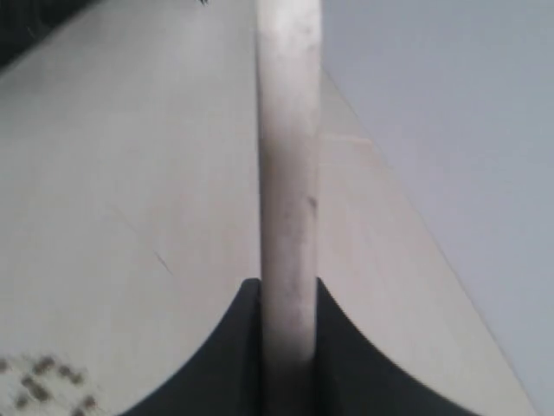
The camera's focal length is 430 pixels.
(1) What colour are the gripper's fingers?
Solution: The gripper's fingers are black.
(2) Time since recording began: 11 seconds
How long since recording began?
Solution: It has been 11 seconds since recording began.
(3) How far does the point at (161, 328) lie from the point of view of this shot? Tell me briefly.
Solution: About 39.2 cm from the camera.
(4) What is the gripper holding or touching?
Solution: A long, pale, stick-like object
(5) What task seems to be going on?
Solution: Moving a long, pale object
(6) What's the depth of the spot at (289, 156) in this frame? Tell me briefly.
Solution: Estimated at 7.2 cm.
